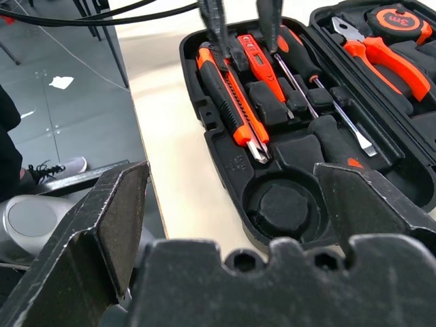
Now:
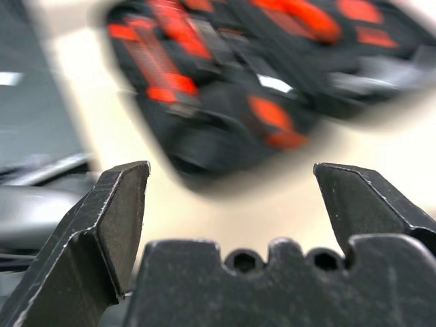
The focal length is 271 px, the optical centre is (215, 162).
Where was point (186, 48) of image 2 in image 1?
[261, 87]
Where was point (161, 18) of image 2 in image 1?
[236, 53]
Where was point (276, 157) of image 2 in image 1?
hidden
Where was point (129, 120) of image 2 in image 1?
[193, 157]
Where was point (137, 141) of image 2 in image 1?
[200, 182]
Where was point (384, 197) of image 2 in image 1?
on the gripper
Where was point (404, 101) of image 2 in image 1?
out of view
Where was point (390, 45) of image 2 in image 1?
out of view
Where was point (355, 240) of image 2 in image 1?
on the gripper
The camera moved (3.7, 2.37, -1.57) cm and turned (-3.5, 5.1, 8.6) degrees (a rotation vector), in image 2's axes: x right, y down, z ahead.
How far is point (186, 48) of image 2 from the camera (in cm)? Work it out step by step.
Same point in image 1: (261, 87)
Lens distortion: small
With the camera's turn undone = (261, 87) rotated by (3.5, -5.1, -8.6) degrees = (224, 65)
Shift in x = 224 - 186 = 38 px
Pixels from centre = 224 - 215 = 9 px
Depth = (focal length * move right - pixels from centre * move ahead) / shift = (271 * 3.7 - 9 * (-1.57)) / 38 = (1002.7 - (-14.13)) / 38 = 1016.83 / 38 = 26.8 cm
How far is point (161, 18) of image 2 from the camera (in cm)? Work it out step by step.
Same point in image 1: (236, 53)
Lens distortion: small
With the camera's turn undone = (236, 53) rotated by (3.5, -5.1, -8.6) degrees = (194, 33)
Shift in x = 194 - 161 = 33 px
Pixels from centre = 194 - 215 = -21 px
Depth = (focal length * move right - pixels from centre * move ahead) / shift = (271 * 3.7 - (-21) * (-1.57)) / 33 = (1002.7 - 32.97) / 33 = 969.73 / 33 = 29.4 cm
